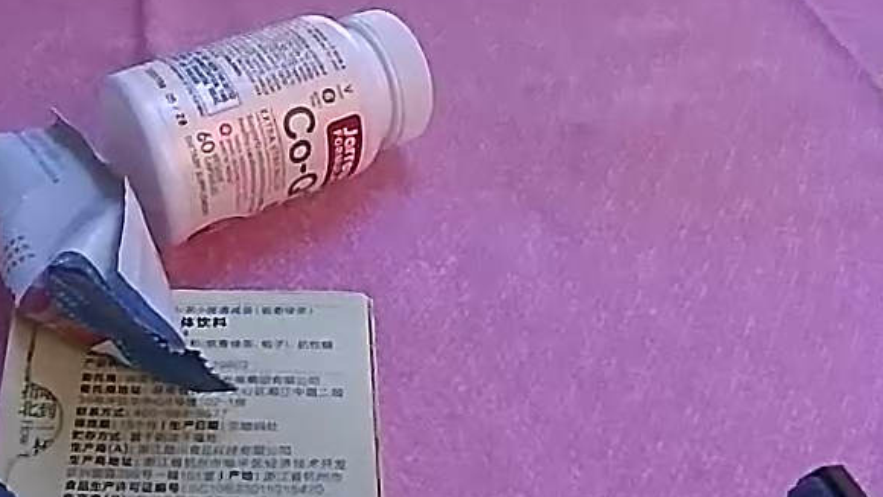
Could you tell me whether the white pill bottle at pixel [270, 124] would fit into a gap 4 inches wide? Format: JSON
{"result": true}
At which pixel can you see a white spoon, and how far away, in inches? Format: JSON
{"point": null, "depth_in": null}
Where in the image do you see the pink tablecloth, and how far from the camera (in inches)? Format: JSON
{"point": [627, 290], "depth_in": 9.8}
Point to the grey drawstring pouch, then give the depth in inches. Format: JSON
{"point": null, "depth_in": null}
